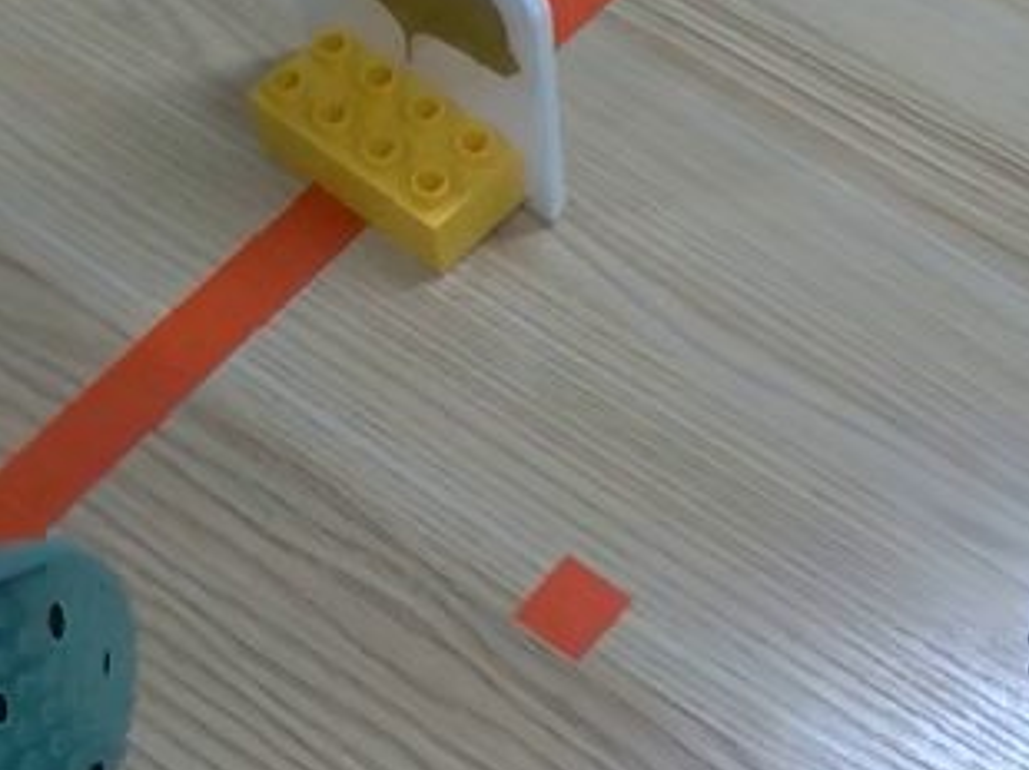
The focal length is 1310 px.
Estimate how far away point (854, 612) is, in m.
0.309
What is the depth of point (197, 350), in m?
0.316
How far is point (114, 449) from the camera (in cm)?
30.3
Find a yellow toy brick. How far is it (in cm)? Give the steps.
Location: (346, 124)
Edge pixels: (278, 68), (497, 224)
Span in pixels = √((497 - 278)² + (224 - 68)²) = 269 px
Real span ≈ 6.8 cm
Distance = focal length × real span / span in pixels = 1310 × 6.8 / 269 = 33.1 cm
